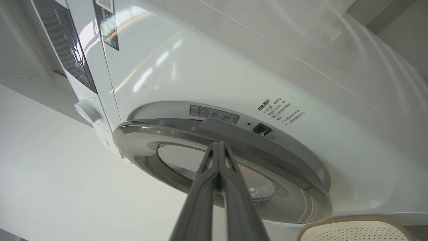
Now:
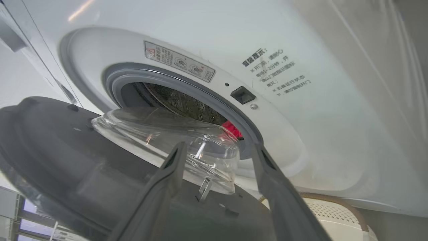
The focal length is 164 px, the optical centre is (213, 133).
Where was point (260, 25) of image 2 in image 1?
[263, 87]
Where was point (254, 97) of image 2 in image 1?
[270, 129]
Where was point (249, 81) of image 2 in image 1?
[264, 118]
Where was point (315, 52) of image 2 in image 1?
[300, 94]
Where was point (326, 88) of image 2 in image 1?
[318, 115]
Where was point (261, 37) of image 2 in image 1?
[265, 92]
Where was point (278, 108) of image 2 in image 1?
[289, 134]
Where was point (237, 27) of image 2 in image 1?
[249, 90]
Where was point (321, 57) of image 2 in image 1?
[306, 97]
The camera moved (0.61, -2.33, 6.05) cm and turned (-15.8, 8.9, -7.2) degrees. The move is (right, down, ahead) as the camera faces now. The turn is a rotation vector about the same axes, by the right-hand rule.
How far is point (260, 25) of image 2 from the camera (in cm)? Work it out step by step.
In image 1: (263, 87)
Lens distortion: small
Without the rotation = (263, 87) rotated by (15.8, -8.9, 7.2) degrees = (249, 42)
Disparity in y = 42 - 25 = 17 px
Pixels from centre = 42 - 133 = -91 px
Depth = (focal length * move down - pixels from centre * move ahead) / disparity = (164 * (-2.33) - (-91) * 6.05) / 17 = (-382.12 - (-550.55)) / 17 = 168.43 / 17 = 9.9 cm
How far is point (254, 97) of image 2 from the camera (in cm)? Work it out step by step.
In image 1: (270, 129)
Lens distortion: small
Without the rotation = (270, 129) rotated by (15.8, -8.9, 7.2) degrees = (247, 89)
Disparity in y = 89 - 97 = -8 px, too small to triangulate
Depth by eye ≈ 18.5 cm
